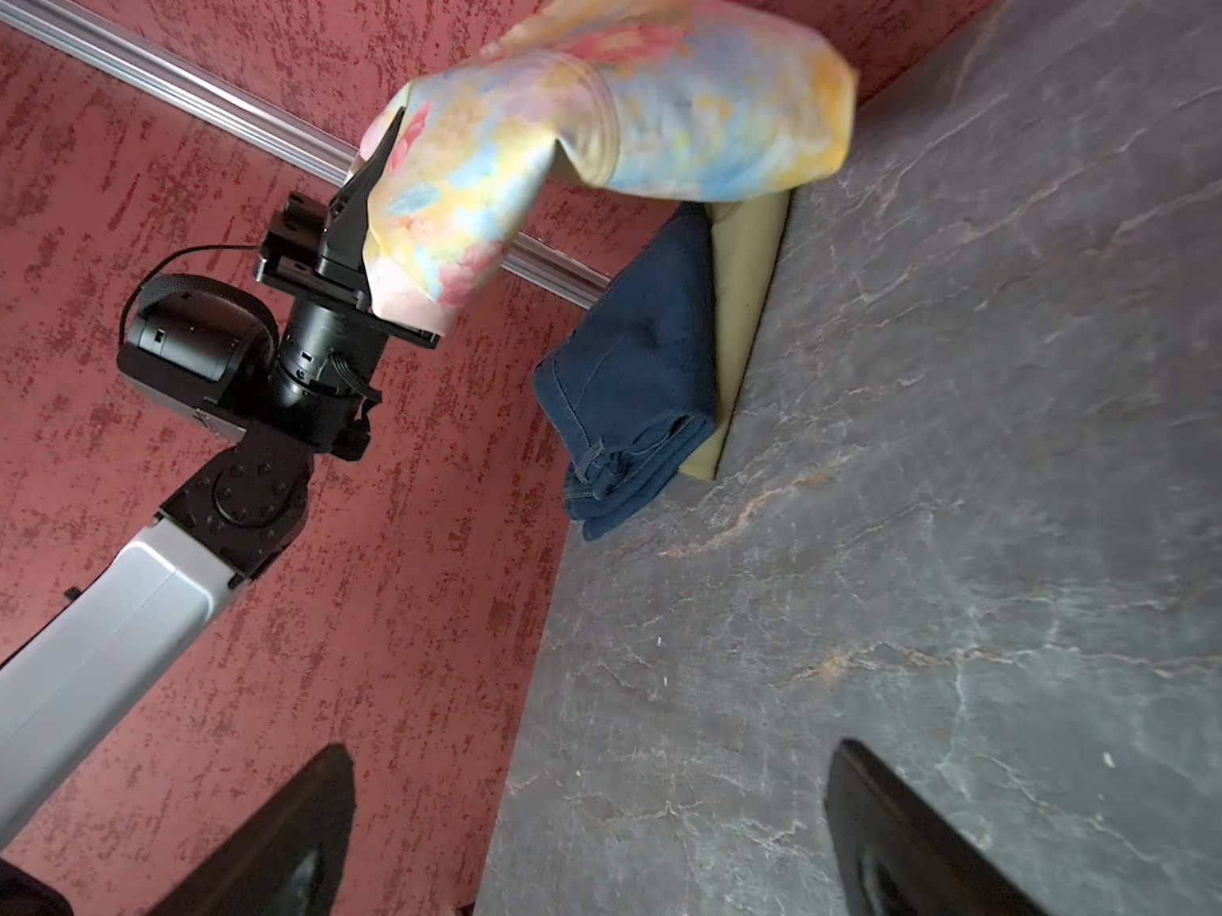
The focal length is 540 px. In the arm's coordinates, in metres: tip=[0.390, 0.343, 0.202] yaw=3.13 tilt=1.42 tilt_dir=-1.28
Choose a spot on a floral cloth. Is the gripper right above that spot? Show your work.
Floral cloth: pixel (648, 97)
Spot straight below the gripper: (1162, 876)
Offset right in the image ≈ 0.052 m (measured in the arm's xy plane; from this camera angle, the point appears left of the landing spot)
Offset up in the image ≈ 0.214 m
Image right, in the arm's axes = (cos(yaw), sin(yaw)) = (cos(3.13), sin(3.13)) = (-1.000, 0.012)
Image up, in the arm's axes = (-sin(yaw), cos(yaw)) = (-0.012, -1.000)
Move = offset right × image right + offset up × image up = 0.052 × (-1.000, 0.012) + 0.214 × (-0.012, -1.000) = (-0.055, -0.213) m
Goal = tip + move = (0.390, 0.343) + (-0.055, -0.213) = (0.335, 0.130) m
Distance to move = √((-0.055)² + (-0.213)²) = 0.220 m
Lined up (within 0.02 m)? 0.220 ≥ 0.02, so no
